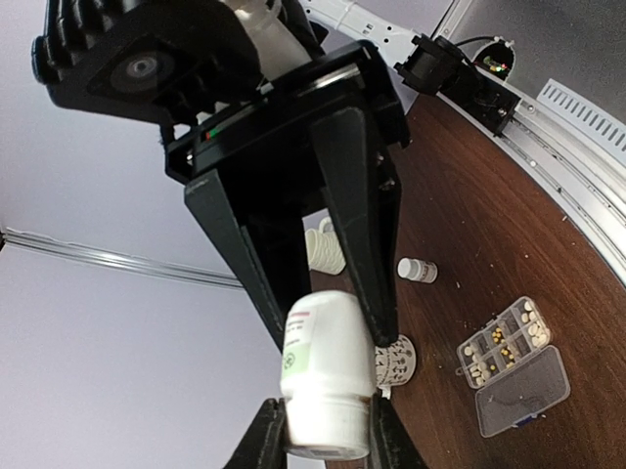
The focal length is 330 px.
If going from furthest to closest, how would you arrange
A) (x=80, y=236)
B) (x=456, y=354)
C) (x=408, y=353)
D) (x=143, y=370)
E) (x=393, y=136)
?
(x=80, y=236), (x=143, y=370), (x=408, y=353), (x=456, y=354), (x=393, y=136)

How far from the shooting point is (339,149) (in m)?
0.100

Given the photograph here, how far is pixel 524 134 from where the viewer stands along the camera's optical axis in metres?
0.375

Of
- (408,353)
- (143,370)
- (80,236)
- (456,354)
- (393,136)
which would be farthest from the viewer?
(80,236)

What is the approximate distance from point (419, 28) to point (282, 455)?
29.96 inches

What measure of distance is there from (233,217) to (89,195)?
32.22 inches

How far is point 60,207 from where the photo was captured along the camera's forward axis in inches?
27.18

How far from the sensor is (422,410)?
45.3cm

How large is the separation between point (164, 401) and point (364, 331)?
29.47 inches

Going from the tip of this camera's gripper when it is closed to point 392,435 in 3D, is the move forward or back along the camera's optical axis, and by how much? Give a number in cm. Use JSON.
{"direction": "back", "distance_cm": 2.3}

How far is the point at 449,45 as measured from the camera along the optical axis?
0.375 meters

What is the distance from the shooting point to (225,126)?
0.118m

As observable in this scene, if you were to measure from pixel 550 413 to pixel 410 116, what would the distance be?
0.578 meters

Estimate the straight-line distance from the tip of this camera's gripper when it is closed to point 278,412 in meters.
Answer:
0.018

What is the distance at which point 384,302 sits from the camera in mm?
101

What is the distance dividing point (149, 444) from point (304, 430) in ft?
2.372

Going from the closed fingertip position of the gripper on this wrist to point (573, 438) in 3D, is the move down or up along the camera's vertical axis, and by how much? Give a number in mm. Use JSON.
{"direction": "down", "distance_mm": 155}

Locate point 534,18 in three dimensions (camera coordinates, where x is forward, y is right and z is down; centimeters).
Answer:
(35.1, 32.8, -34.9)

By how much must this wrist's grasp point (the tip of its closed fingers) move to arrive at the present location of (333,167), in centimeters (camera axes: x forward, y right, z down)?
(0.8, 0.2, -7.7)

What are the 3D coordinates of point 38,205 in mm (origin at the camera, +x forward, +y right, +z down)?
(669, -778, -105)

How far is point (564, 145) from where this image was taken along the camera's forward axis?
31.7 cm

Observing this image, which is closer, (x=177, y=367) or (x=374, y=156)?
(x=374, y=156)

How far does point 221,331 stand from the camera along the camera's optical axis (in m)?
0.853

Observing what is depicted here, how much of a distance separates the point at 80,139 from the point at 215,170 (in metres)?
0.730

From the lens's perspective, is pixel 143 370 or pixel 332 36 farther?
pixel 143 370

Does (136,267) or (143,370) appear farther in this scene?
(136,267)

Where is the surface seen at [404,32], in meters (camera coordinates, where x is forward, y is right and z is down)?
(0.369, 0.110, -0.282)
